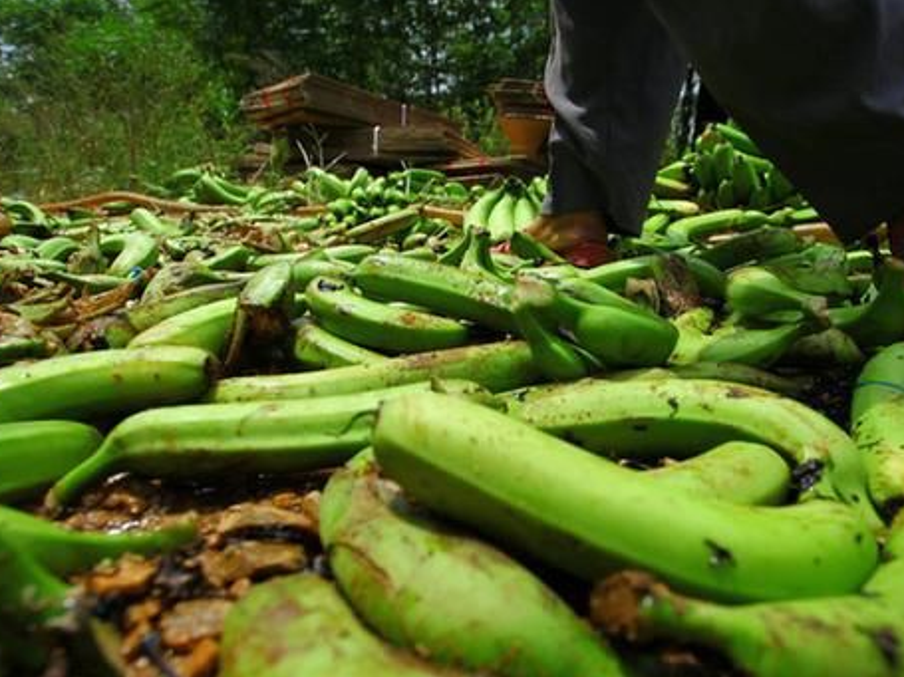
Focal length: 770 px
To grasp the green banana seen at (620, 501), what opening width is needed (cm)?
Something like 4.5 centimetres.
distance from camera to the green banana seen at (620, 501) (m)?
I'd estimate 0.303 metres.
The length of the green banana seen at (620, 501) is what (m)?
Probably 0.203 metres.
